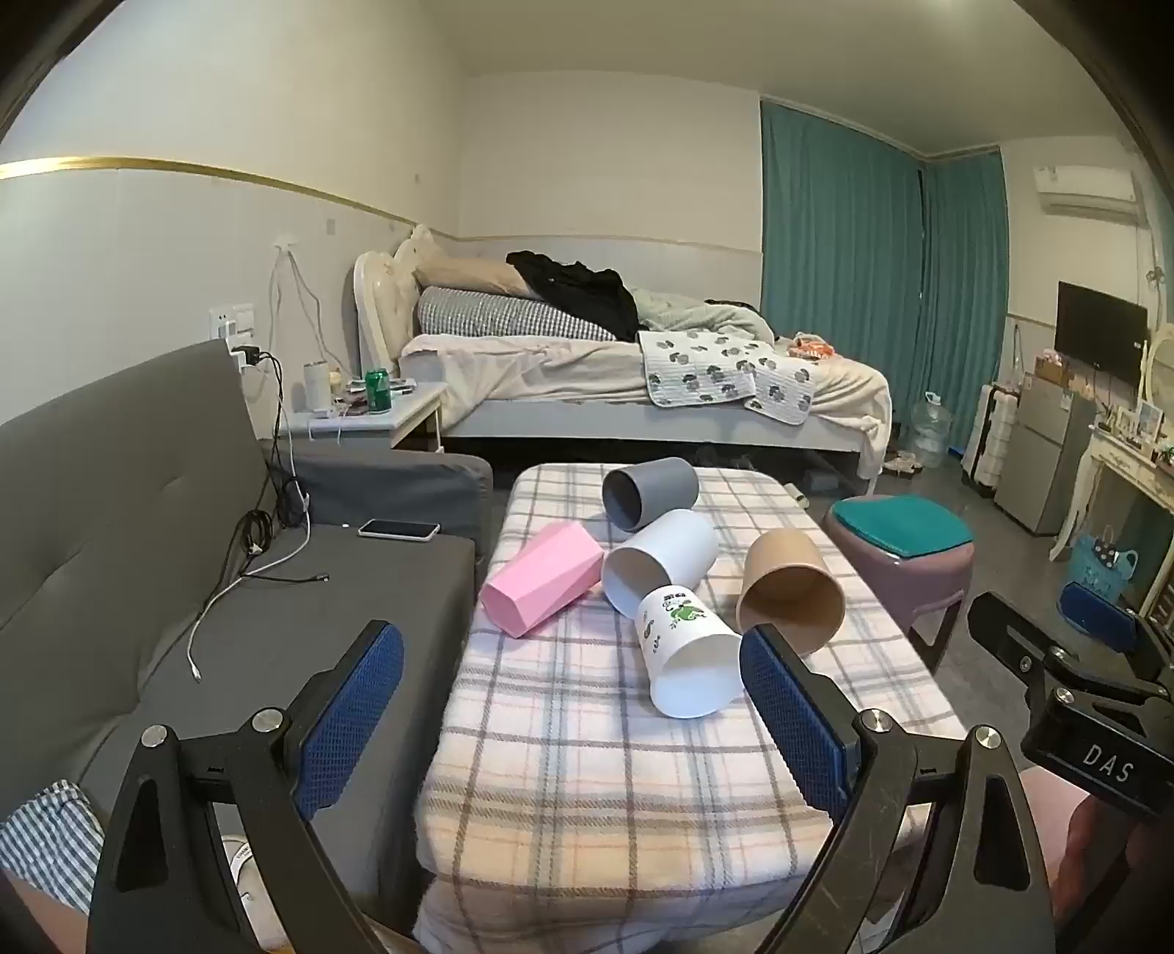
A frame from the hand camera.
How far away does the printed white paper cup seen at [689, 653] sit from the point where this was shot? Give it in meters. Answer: Estimated at 0.256 m.
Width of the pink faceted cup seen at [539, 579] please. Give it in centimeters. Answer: My estimate is 5.8 cm.
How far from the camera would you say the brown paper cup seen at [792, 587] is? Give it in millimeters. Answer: The camera is 375 mm from the brown paper cup seen at [792, 587].
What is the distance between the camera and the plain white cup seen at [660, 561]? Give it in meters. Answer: It's 0.337 m away.
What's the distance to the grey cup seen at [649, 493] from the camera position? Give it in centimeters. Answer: The grey cup seen at [649, 493] sits about 48.3 cm away.
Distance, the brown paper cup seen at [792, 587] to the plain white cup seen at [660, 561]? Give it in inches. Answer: approx 5.7 in
